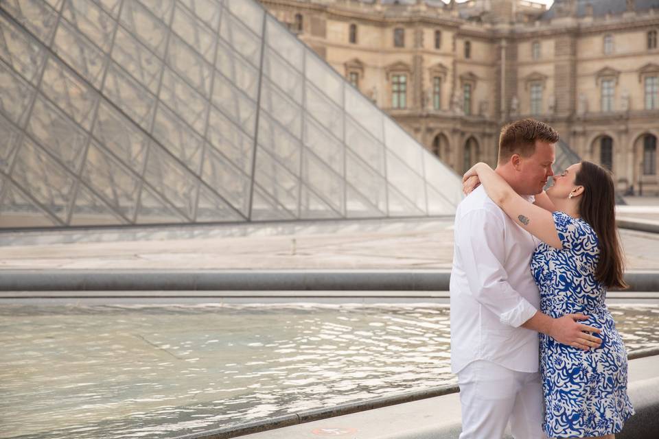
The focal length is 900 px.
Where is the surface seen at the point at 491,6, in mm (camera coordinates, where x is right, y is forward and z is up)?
(11331, 63188, 14939)

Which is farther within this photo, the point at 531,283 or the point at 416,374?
the point at 416,374

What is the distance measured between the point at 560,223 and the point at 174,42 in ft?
46.9

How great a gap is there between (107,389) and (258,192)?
11.2m

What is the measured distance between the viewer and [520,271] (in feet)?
8.62

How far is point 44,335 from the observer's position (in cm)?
589

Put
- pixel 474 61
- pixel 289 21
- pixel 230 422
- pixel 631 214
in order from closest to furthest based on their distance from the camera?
1. pixel 230 422
2. pixel 631 214
3. pixel 289 21
4. pixel 474 61

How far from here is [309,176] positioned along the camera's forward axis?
16.0 m

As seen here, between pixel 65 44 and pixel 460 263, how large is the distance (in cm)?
1377

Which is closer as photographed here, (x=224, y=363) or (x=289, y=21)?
(x=224, y=363)

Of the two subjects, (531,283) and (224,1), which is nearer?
(531,283)

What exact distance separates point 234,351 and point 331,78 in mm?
12657

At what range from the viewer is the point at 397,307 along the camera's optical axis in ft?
24.1

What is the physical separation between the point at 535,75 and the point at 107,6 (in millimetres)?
47465

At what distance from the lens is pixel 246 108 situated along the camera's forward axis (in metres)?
16.1

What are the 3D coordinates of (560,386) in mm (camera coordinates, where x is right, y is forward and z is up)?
(653, 2547, -472)

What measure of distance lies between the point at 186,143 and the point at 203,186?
88 centimetres

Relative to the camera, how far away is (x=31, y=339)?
5.75 m

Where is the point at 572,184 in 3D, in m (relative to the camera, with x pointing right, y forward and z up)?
(0.73, 2.70, 0.10)

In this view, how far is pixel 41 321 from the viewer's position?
21.3ft

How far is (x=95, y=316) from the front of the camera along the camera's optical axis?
676 centimetres

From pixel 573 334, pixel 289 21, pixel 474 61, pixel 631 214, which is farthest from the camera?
pixel 474 61

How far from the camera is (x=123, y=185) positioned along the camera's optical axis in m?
14.2
